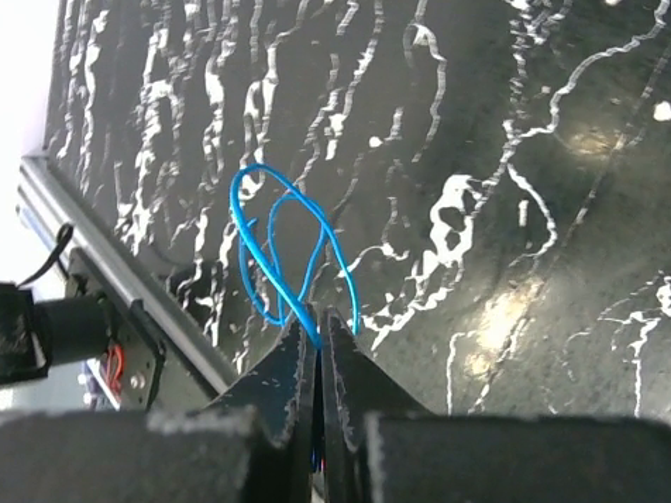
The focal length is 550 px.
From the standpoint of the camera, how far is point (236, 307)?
0.396 meters

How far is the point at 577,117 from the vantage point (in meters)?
0.222

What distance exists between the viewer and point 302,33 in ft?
1.074

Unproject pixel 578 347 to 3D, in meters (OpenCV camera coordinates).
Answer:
(0.100, 0.039, 0.229)

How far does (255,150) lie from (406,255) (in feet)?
0.455

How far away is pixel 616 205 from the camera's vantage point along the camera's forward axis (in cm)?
21.5

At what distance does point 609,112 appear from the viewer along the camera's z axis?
0.214 meters

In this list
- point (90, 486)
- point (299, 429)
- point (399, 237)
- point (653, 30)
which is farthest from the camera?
point (399, 237)

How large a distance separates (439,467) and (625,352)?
0.703 ft

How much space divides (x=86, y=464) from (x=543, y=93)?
0.776ft

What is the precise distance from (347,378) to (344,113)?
9.33 inches

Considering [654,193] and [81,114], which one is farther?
[81,114]

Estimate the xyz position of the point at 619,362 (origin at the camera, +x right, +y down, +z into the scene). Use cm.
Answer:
(11.2, 4.4, 21.9)

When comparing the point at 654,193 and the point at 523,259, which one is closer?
the point at 654,193

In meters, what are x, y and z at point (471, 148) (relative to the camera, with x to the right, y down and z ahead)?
(0.063, -0.048, 0.256)

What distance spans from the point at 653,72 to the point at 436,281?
0.128m

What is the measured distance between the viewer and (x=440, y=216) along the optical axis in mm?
271

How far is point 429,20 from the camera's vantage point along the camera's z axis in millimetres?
266

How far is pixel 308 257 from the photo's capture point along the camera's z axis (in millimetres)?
338

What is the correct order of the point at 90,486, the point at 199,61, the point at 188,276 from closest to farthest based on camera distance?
the point at 90,486 → the point at 199,61 → the point at 188,276

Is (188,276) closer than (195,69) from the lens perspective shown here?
No

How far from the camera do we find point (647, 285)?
209 millimetres

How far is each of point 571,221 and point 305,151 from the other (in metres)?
0.164
